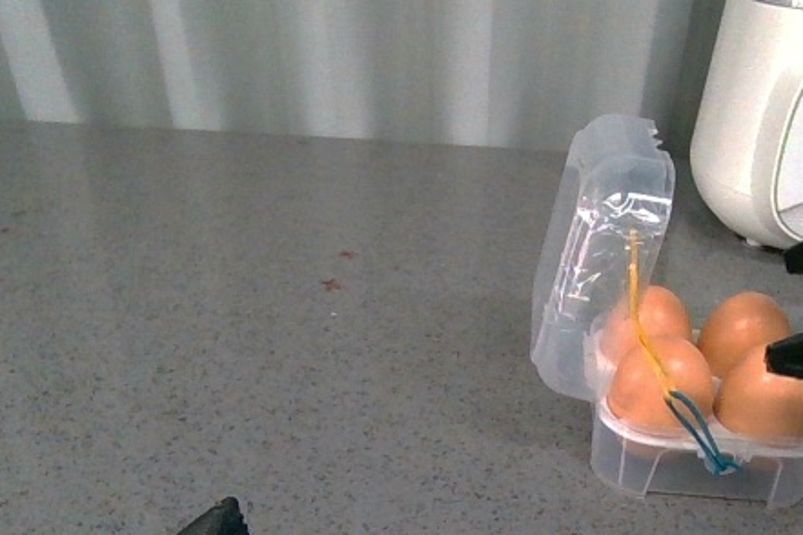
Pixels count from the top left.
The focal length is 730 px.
Prompt: To tow the box seen at <614, 199> toward the nearer side edge of the picture, do you pull it left?
Response: no

Prompt: If I tell the robot to shift its gripper leftward in the camera frame, will that help it reach the egg seen at <760, 403>?
Response: no

Prompt: Sliding the camera sideways to centre the box seen at <614, 199>, which way should it move, left or right?
Response: right

